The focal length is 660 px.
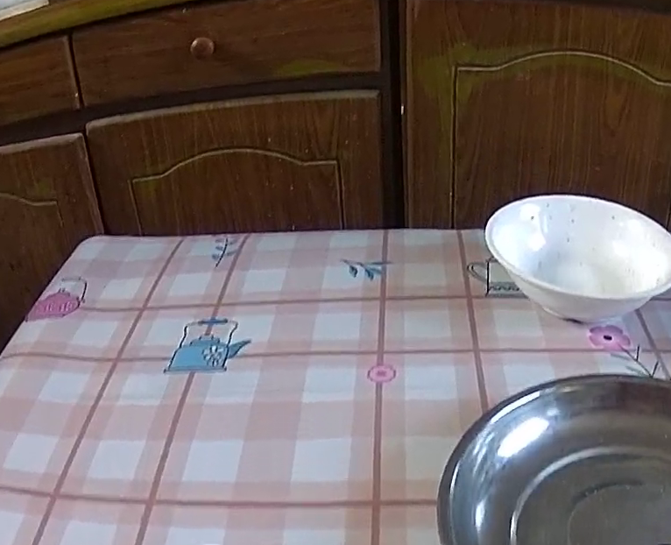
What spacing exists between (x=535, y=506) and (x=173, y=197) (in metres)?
0.620

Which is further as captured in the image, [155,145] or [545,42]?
[155,145]

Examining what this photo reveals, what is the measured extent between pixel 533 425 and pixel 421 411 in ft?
0.253

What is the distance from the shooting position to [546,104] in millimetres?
685

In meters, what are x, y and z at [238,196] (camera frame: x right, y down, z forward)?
(-0.120, -0.095, 0.799)

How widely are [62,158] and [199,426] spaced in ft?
1.722

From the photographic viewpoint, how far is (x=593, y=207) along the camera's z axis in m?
0.519

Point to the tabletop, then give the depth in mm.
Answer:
(286, 420), 404 mm

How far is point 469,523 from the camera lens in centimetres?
29.8

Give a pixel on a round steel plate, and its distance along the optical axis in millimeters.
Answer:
(634, 534), 293 millimeters

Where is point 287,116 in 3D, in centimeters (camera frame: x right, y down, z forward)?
(-5.8, -18.1, 74.5)

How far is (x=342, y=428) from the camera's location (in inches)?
15.53

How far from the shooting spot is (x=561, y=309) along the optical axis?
0.442m

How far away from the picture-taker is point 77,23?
2.307ft

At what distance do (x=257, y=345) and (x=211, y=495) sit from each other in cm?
14.0

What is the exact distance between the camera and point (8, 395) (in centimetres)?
44.5

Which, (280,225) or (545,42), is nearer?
(545,42)

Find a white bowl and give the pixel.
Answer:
[582, 267]

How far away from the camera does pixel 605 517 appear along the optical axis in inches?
12.00

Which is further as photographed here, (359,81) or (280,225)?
(280,225)
